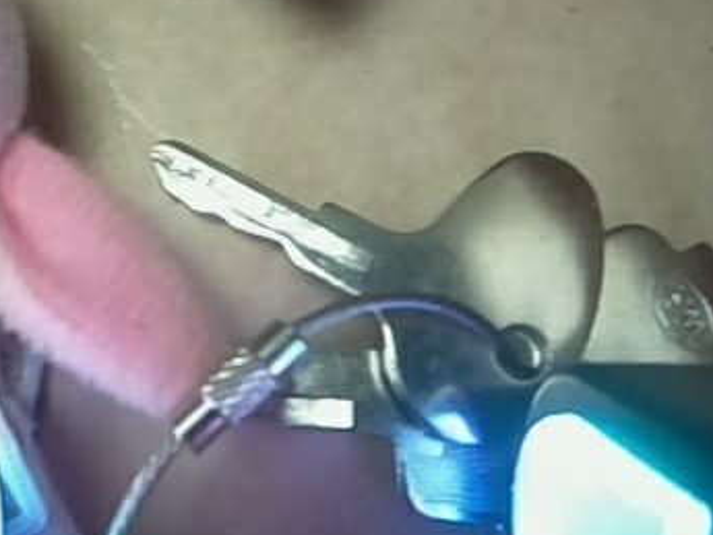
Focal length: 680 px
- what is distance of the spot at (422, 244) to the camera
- The depth at the spot at (422, 244) is 7.8 centimetres.
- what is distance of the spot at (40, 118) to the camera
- The depth at the spot at (40, 118) is 7.5 centimetres.
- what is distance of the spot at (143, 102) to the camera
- The depth at the spot at (143, 102) is 7.7 centimetres.
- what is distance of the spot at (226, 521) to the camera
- The depth at the spot at (226, 521) is 7.8 centimetres.
